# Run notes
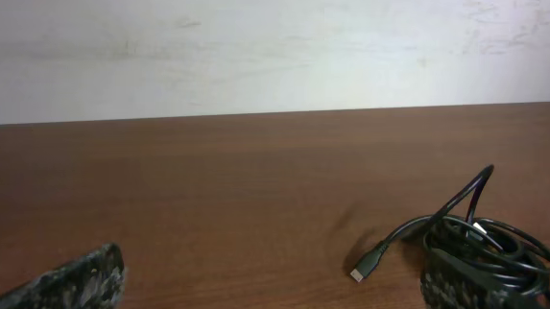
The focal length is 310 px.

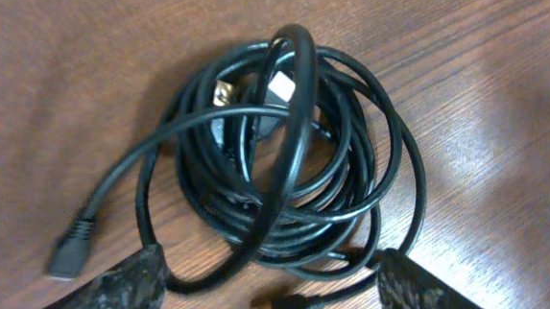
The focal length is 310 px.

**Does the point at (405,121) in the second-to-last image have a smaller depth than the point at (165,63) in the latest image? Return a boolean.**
False

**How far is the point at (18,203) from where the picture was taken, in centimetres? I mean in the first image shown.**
38.9 cm.

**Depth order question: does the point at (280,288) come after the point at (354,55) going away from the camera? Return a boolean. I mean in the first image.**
False

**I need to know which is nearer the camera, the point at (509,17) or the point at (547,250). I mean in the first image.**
The point at (547,250).

